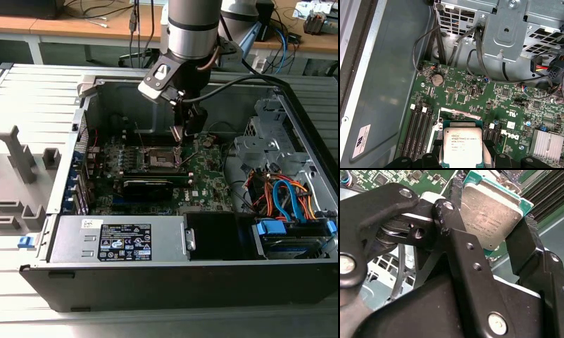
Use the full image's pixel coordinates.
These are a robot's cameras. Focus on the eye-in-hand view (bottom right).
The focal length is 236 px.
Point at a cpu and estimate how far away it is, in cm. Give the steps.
Location: (492, 213)
Edges: (461, 188), (511, 230)
Span in the image = √((511 − 461)² + (230 − 188)²) = 65 px
Physical span ≈ 4.1 cm
Distance from the camera = focal length × physical span / span in the image = 236 × 4.1 / 65 = 14.9 cm
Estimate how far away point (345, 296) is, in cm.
6.0
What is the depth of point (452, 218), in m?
0.106
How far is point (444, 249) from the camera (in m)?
0.092
